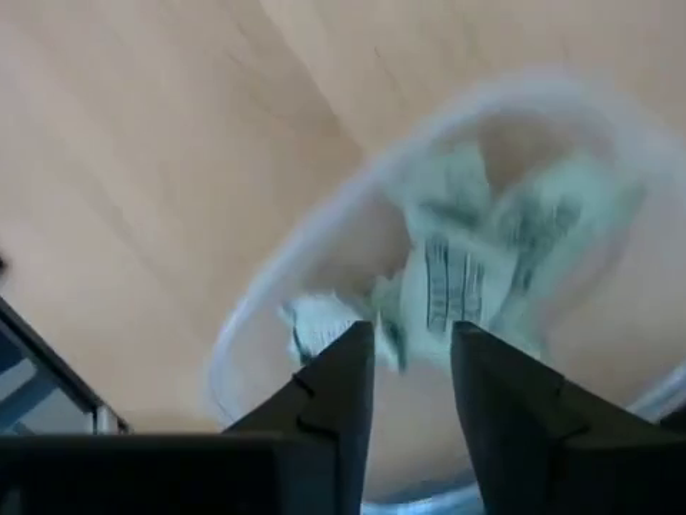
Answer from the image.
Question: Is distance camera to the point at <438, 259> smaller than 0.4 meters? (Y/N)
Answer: Y

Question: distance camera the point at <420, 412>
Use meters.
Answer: 0.193 meters or so.

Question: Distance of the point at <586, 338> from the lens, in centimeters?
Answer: 16.0 centimeters from the camera.

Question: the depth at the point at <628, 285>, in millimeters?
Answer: The depth is 149 millimeters.

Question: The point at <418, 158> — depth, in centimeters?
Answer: I'd estimate 15.0 centimeters.

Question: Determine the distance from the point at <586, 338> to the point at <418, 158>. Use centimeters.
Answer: Best guess: 8.8 centimeters.

